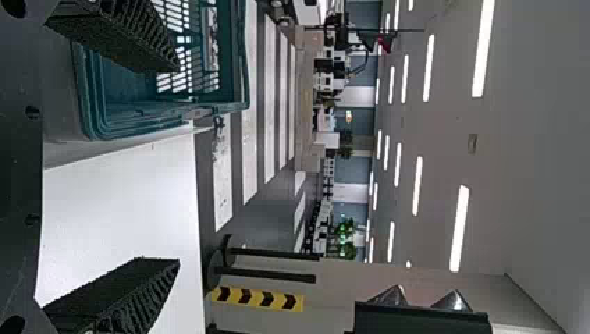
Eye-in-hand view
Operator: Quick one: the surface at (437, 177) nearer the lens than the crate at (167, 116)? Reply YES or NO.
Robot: NO
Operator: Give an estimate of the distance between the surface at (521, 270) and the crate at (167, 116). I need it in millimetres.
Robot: ~3363 millimetres
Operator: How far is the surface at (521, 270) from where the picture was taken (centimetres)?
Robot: ~267.1 centimetres
